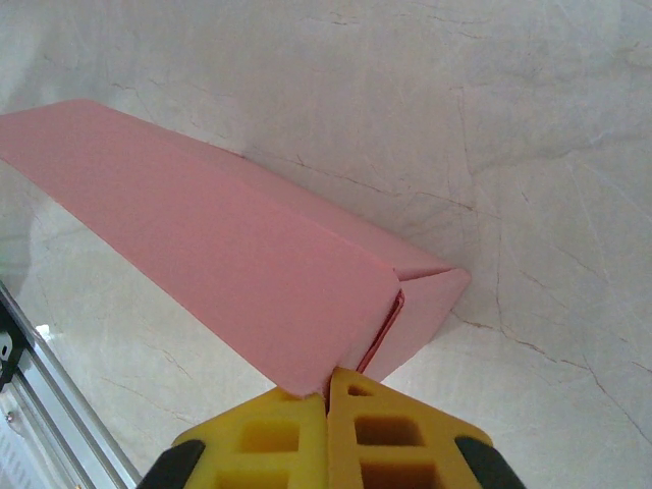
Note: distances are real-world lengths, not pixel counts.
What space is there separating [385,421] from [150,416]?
0.882ft

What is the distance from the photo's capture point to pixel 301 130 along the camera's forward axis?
0.23 meters

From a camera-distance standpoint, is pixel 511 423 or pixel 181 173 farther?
pixel 511 423

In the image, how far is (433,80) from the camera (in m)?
0.20

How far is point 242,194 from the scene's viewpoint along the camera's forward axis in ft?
0.39

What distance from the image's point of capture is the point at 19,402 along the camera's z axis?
1.207ft

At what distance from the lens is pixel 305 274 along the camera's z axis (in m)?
0.10

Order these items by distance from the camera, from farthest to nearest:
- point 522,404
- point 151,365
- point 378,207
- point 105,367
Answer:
point 105,367, point 151,365, point 378,207, point 522,404

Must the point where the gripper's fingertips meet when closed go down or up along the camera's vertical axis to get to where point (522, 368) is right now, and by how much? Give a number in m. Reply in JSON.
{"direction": "down", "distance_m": 0.019}

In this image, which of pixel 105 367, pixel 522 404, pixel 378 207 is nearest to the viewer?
pixel 522 404

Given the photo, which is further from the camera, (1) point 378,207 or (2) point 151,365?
(2) point 151,365

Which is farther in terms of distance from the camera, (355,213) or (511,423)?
(355,213)

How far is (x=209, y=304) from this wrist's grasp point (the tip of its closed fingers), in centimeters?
3.5

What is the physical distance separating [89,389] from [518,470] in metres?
0.31

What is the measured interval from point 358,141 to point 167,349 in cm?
19.2

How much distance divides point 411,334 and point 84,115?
0.469ft

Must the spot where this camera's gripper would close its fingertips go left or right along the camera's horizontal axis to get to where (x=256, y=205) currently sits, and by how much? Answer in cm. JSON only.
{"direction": "left", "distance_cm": 2.0}

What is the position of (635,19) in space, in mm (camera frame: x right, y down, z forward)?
(125, -90, 159)

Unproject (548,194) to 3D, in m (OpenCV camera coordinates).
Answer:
(0.098, -0.022, 0.171)

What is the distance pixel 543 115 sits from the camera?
173 millimetres

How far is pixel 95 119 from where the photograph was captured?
146 millimetres

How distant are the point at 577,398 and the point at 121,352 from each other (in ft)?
0.96

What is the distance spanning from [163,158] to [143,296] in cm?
19.2

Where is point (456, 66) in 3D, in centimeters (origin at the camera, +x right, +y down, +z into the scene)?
(6.5, -8.6, 19.1)

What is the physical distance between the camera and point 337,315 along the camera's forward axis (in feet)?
0.30

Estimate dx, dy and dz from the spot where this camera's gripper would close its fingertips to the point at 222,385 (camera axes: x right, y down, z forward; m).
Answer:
(-0.064, 0.054, 0.162)

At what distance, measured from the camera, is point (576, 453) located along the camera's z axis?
0.16 m
